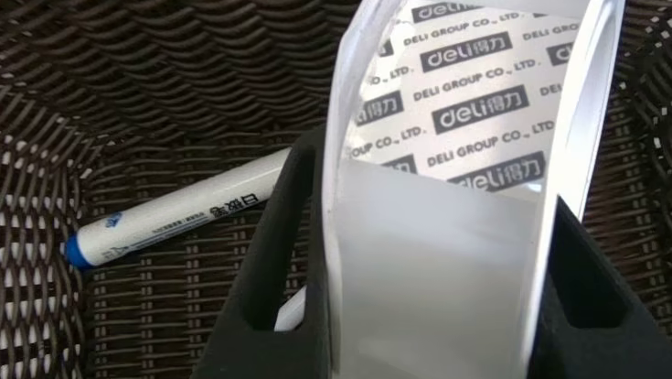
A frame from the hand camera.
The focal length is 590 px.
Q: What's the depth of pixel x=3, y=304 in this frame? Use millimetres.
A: 220
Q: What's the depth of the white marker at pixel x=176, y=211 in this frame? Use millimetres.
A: 241
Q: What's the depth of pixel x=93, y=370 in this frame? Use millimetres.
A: 242
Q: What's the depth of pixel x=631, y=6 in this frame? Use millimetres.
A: 192
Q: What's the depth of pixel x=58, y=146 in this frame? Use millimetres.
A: 244
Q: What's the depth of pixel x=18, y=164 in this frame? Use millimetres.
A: 235
